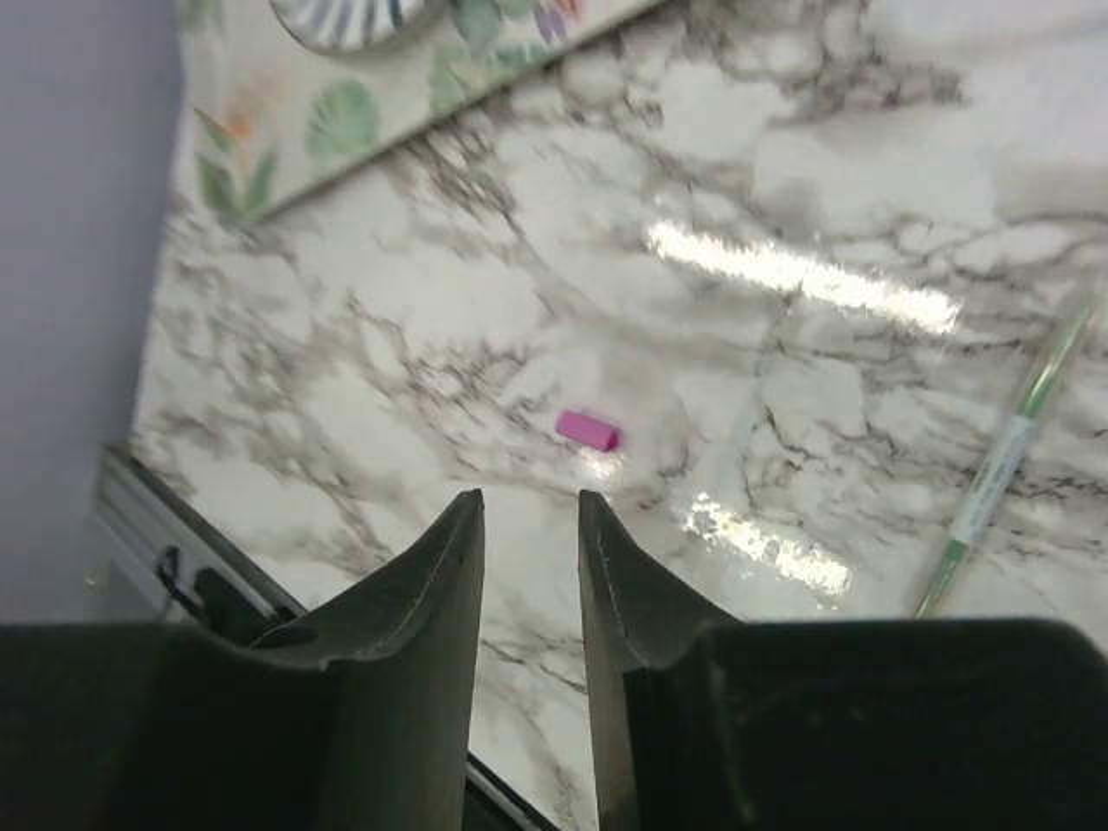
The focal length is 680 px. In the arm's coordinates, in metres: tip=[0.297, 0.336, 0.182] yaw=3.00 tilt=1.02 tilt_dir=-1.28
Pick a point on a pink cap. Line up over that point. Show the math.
Pink cap: pixel (582, 428)
Spot straight below the gripper: (769, 466)
Offset right in the picture ≈ -0.090 m
Offset up in the picture ≈ 0.017 m
Picture right, in the arm's axes = (cos(yaw), sin(yaw)) = (cos(3.00), sin(3.00)) = (-0.990, 0.141)
Picture up, in the arm's axes = (-sin(yaw), cos(yaw)) = (-0.141, -0.990)
Move = offset right * picture right + offset up * picture up = -0.090 * (-0.990, 0.141) + 0.017 * (-0.141, -0.990) = (0.087, -0.030) m
Goal = tip + move = (0.297, 0.336) + (0.087, -0.030) = (0.384, 0.306) m
Distance to move = sqrt(0.087^2 + (-0.030)^2) = 0.092 m
Lined up already (within 0.02 m)? 0.092 >= 0.02, so no
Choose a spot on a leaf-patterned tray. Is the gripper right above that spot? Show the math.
Leaf-patterned tray: pixel (289, 116)
Spot straight below the gripper: (769, 466)
Offset right in the picture ≈ -0.312 m
Offset up in the picture ≈ 0.227 m
Picture right, in the arm's axes = (cos(yaw), sin(yaw)) = (cos(3.00), sin(3.00)) = (-0.990, 0.141)
Picture up, in the arm's axes = (-sin(yaw), cos(yaw)) = (-0.141, -0.990)
Move = offset right * picture right + offset up * picture up = -0.312 * (-0.990, 0.141) + 0.227 * (-0.141, -0.990) = (0.277, -0.269) m
Goal = tip + move = (0.297, 0.336) + (0.277, -0.269) = (0.574, 0.067) m
Distance to move = sqrt(0.277^2 + (-0.269)^2) = 0.386 m
Lined up (within 0.02 m)? 0.386 >= 0.02, so no
